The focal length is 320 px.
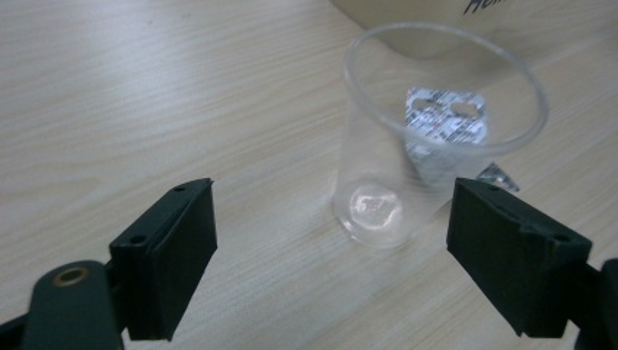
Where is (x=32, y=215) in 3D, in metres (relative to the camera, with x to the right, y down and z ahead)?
(-0.146, 0.021, 0.165)

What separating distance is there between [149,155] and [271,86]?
101 millimetres

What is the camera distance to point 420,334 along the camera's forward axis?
0.491ft

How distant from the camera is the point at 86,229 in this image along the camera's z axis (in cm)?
16.4

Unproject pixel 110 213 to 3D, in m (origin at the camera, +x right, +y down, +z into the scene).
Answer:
(-0.108, 0.021, 0.170)

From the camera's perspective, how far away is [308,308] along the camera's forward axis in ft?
0.498

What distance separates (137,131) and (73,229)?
2.79 inches

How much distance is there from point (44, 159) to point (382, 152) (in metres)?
0.196

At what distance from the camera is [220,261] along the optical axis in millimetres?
161

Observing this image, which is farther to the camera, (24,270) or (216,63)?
(216,63)

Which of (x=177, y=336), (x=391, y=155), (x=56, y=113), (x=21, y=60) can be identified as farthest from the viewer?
(x=21, y=60)

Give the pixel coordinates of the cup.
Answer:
[430,137]

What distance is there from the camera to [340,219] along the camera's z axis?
17.8 cm

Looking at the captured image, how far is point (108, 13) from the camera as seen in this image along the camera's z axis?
27.9 centimetres

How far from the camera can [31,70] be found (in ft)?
0.750

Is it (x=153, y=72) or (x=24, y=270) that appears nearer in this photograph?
(x=24, y=270)

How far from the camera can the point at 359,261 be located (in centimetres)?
16.8

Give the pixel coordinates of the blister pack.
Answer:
[443,121]

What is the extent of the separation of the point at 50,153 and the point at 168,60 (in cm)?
10.9
